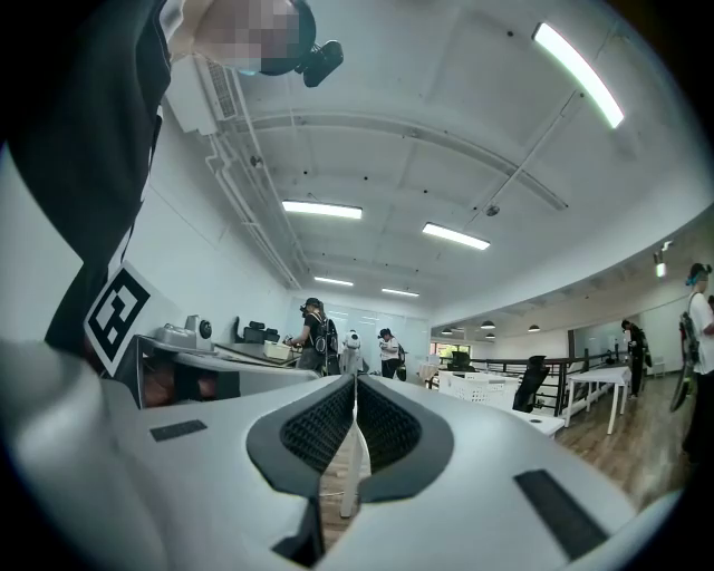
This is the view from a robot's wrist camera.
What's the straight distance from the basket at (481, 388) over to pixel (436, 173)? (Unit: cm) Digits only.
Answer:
296.2
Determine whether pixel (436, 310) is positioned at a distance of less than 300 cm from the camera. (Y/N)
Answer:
N
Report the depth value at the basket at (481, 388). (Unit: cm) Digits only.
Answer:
48.0
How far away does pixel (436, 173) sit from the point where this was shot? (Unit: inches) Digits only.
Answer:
88.3
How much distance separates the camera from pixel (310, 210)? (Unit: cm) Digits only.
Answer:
236.0
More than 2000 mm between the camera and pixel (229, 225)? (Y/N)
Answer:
Y
